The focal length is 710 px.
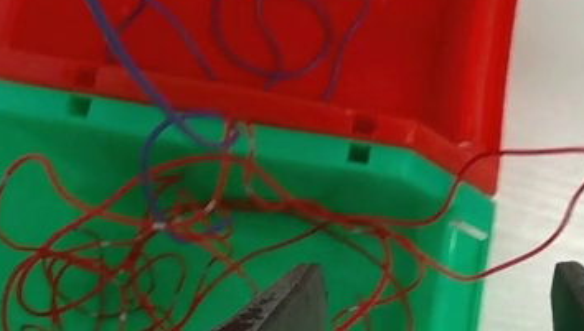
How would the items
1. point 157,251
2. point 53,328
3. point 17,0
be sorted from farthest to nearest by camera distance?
point 157,251 → point 53,328 → point 17,0

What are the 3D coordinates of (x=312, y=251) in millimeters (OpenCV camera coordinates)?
(9, 35, 298)

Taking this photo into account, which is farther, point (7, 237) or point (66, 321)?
point (66, 321)

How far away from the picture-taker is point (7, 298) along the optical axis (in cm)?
25.4

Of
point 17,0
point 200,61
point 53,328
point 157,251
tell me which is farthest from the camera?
point 200,61

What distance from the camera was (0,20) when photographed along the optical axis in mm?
249

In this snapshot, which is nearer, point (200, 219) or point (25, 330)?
point (25, 330)

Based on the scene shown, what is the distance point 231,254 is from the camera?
300 mm

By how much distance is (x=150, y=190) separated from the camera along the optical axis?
0.865ft

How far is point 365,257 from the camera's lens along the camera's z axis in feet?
0.97

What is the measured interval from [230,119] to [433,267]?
0.290ft

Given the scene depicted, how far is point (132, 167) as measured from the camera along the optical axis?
25.6cm

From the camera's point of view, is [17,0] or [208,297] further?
[208,297]

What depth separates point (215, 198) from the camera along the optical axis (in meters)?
0.27

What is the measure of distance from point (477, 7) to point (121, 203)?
0.519 feet

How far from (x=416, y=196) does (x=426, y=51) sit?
0.10m

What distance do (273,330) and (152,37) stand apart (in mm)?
240

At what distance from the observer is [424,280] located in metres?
0.26

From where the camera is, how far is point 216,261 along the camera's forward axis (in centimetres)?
29.9

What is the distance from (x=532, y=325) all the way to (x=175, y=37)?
0.20 m

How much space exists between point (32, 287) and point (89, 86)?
7.4 cm

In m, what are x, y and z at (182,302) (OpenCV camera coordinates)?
(-0.041, 0.054, 0.295)

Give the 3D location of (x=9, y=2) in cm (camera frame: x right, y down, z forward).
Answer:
(-8.7, -5.1, 25.0)
